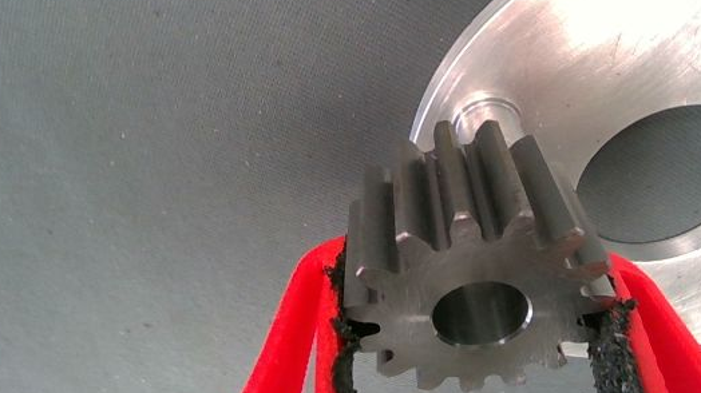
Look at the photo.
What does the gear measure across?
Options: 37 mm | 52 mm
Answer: 37 mm
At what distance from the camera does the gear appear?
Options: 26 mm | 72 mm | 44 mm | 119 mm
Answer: 72 mm
